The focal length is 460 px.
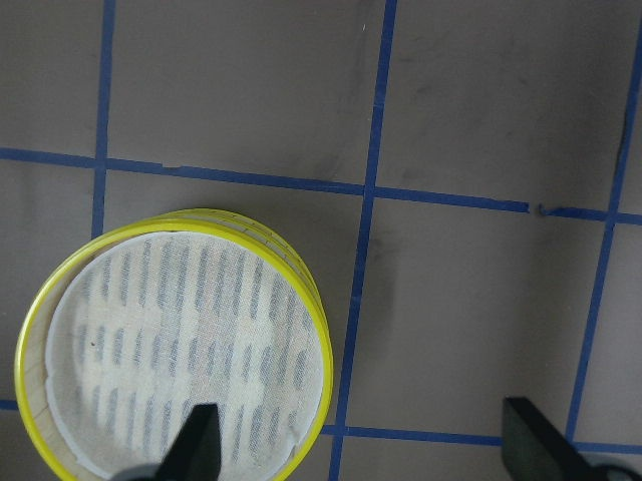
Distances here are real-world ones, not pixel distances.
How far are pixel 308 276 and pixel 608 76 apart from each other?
33.7 cm

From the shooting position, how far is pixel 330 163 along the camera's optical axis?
430 millimetres

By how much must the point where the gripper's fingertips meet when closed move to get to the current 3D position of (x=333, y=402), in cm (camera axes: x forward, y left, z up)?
(30.2, 0.4, -10.4)

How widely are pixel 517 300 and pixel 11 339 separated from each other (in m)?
0.49

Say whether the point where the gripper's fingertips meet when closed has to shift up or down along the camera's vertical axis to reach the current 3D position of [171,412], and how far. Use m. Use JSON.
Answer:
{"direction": "down", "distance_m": 0.077}

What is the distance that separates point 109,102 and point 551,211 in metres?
0.42

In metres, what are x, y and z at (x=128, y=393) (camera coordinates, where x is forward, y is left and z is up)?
(0.359, 0.154, -0.121)

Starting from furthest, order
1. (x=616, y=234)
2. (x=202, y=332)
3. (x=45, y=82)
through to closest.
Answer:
(x=616, y=234), (x=45, y=82), (x=202, y=332)

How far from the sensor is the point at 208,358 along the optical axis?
35.9 cm

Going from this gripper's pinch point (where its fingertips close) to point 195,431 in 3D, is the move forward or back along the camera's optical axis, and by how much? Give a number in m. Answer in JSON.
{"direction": "back", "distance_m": 0.034}

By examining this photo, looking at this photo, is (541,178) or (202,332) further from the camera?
(541,178)

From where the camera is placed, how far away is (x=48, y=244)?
42.5cm

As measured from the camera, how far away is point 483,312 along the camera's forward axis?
0.46 m

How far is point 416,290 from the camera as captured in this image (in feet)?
1.48

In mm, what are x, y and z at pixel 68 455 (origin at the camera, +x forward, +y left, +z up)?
(339, 190, -161)

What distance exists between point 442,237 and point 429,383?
0.483 feet

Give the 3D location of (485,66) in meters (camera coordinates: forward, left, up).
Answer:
(0.425, -0.145, 0.157)

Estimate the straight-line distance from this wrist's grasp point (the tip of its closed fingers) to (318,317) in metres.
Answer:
0.16

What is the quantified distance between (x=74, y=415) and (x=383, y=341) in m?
0.27

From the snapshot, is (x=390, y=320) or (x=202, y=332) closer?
(x=202, y=332)

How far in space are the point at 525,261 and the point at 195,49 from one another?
366 mm

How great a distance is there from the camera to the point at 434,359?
1.511 ft

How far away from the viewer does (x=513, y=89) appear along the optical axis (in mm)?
430

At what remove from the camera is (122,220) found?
0.43m

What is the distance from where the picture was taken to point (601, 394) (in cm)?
47.6

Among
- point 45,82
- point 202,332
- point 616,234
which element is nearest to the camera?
point 202,332

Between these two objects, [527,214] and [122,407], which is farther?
[527,214]
